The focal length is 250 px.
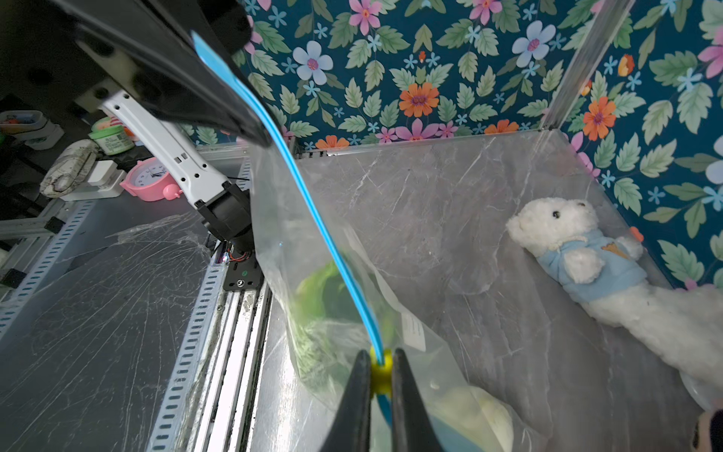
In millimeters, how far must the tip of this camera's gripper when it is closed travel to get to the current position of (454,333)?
379

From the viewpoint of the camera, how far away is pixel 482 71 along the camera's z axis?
2.015ft

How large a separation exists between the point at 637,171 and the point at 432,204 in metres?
0.39

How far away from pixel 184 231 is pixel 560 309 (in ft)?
2.53

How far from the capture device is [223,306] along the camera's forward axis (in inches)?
18.36

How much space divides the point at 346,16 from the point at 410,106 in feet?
0.80

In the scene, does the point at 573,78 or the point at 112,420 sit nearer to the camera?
the point at 112,420

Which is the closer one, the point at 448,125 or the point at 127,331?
the point at 127,331

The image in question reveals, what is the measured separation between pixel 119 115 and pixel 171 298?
0.31m

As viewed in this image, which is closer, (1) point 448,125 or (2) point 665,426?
(2) point 665,426

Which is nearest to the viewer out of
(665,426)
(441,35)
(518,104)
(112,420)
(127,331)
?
(665,426)

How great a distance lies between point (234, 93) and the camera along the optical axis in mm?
109

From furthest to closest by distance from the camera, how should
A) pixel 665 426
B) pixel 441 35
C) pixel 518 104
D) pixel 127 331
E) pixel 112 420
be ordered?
pixel 518 104 > pixel 441 35 > pixel 127 331 > pixel 112 420 > pixel 665 426

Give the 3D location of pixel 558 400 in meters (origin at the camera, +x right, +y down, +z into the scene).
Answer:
(0.268, 0.244, 0.366)

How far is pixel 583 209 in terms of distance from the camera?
16.08 inches

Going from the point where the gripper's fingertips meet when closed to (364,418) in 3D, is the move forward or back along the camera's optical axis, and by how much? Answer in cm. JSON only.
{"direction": "back", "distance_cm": 2.7}

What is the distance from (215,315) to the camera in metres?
0.46

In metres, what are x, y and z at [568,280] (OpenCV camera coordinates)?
(0.307, 0.089, 0.399)

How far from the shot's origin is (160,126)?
0.37 m

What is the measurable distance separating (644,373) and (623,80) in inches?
19.82

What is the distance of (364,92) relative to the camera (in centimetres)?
64.5

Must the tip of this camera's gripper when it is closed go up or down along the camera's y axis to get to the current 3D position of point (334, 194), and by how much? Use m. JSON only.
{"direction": "up", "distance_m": 0.109}

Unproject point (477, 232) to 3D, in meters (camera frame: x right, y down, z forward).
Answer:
(0.218, 0.024, 0.531)

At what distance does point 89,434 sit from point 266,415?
0.859 feet

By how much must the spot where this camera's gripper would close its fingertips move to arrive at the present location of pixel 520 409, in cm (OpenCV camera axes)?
(21.0, 20.4, 26.8)

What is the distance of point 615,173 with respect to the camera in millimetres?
538

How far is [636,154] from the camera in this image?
0.49 metres
